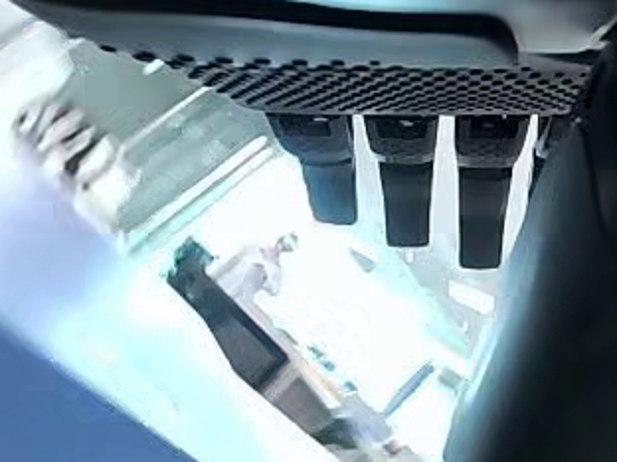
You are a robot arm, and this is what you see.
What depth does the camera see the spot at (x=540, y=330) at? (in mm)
64 mm
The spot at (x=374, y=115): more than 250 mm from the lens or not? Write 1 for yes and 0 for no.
0
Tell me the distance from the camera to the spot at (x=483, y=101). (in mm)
95 mm
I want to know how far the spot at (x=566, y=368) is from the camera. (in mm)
62 mm
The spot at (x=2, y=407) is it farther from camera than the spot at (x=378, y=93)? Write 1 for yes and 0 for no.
1
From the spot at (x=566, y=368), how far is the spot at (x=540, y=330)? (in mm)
5 mm
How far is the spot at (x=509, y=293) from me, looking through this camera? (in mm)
72 mm
